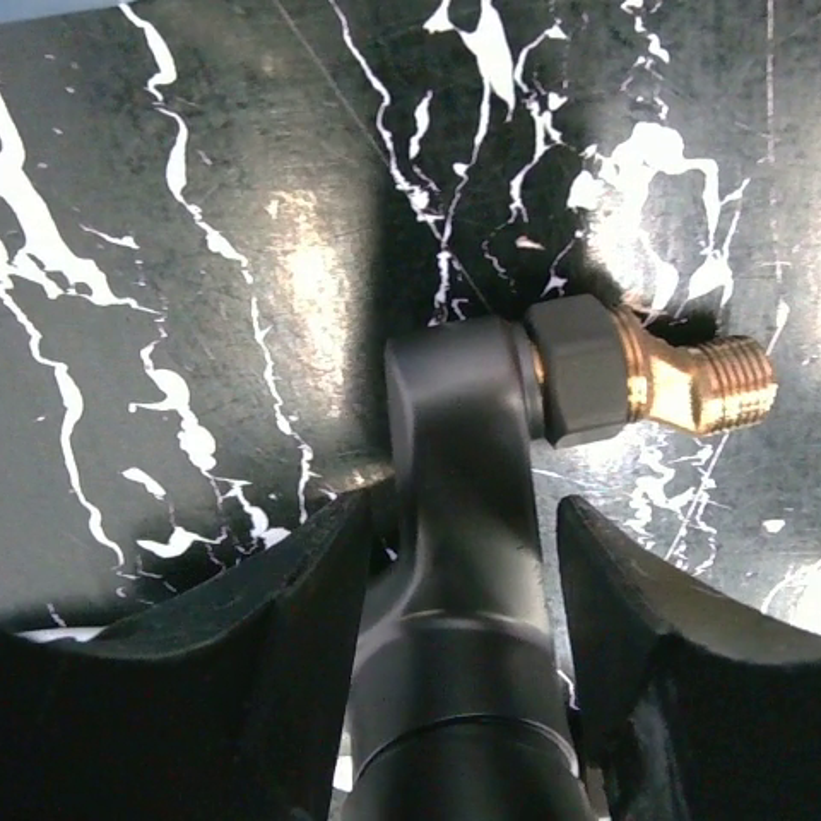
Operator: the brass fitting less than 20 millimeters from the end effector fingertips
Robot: nope
